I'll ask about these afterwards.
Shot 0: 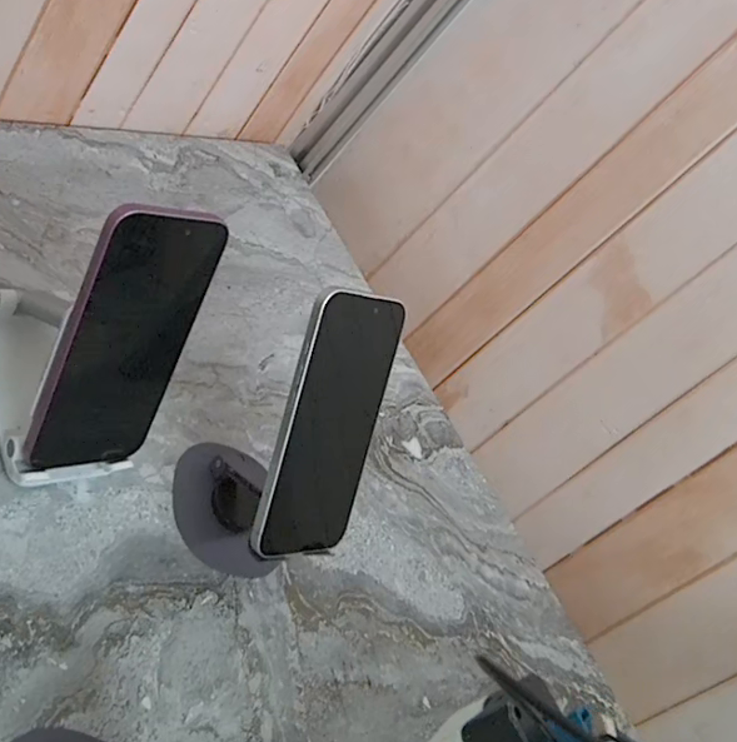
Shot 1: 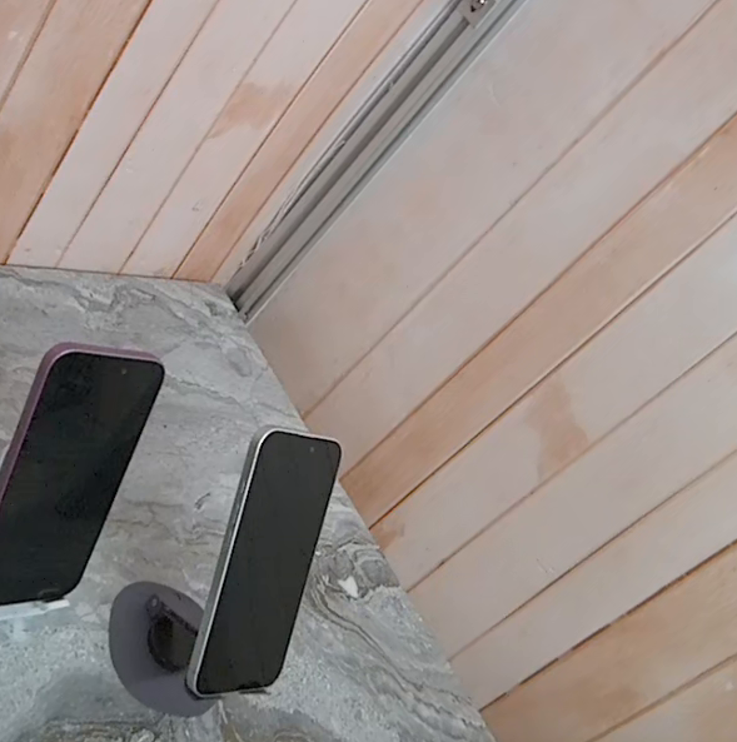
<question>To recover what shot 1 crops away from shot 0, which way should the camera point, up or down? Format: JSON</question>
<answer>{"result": "down"}</answer>
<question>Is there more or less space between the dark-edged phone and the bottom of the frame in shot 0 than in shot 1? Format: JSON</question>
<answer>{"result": "more"}</answer>
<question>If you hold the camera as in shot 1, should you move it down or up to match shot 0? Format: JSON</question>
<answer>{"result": "down"}</answer>
